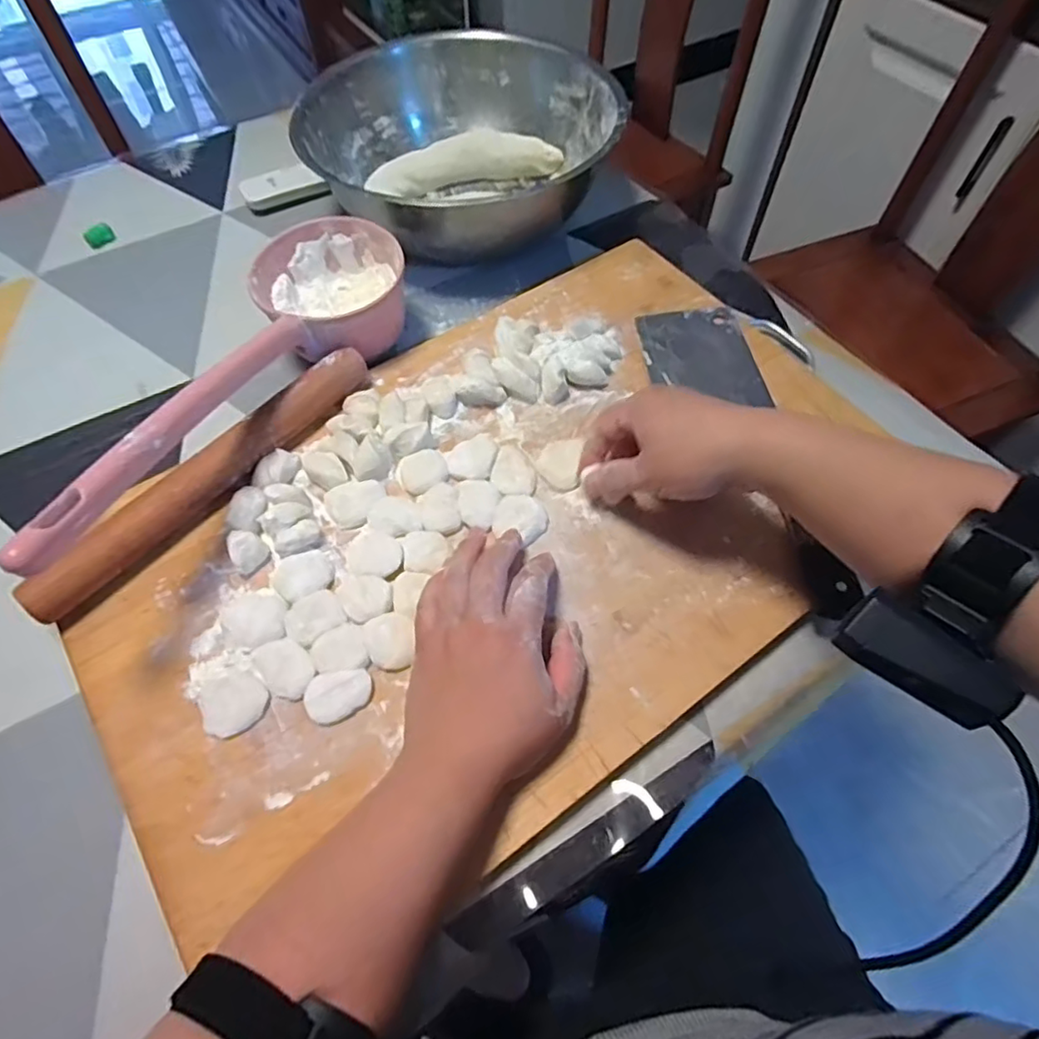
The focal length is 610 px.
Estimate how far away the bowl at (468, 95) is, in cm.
61.7
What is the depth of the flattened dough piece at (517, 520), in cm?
42.4
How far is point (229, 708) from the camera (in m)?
0.36
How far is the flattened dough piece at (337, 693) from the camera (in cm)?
36.2
